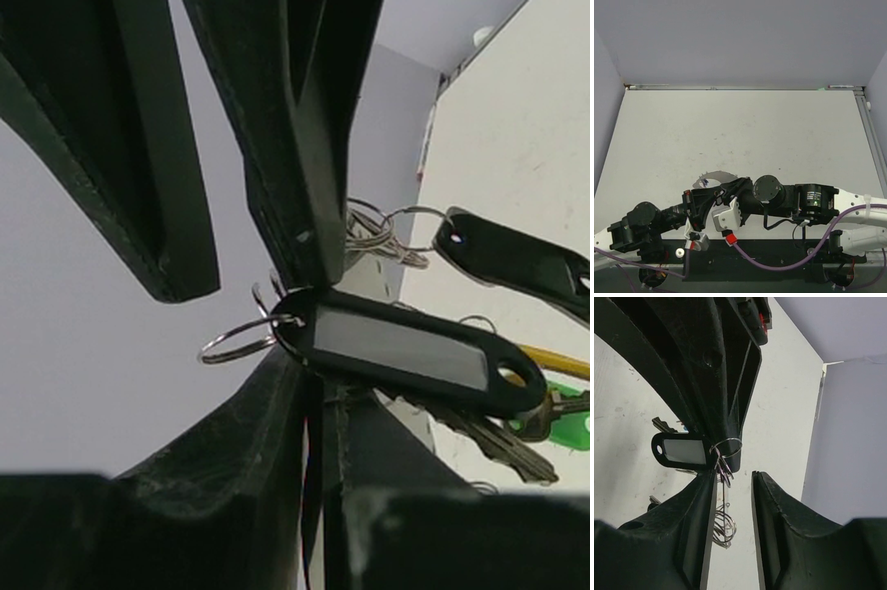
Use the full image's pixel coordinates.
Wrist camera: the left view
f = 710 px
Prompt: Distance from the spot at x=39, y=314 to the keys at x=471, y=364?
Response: 0.710 m

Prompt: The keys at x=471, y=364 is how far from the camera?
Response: 0.117 m

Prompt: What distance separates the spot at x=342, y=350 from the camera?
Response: 0.117 m

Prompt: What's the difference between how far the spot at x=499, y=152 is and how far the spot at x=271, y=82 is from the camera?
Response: 0.621 m

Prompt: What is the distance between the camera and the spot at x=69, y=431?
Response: 0.745 m

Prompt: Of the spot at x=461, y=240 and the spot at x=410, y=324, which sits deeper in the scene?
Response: the spot at x=461, y=240

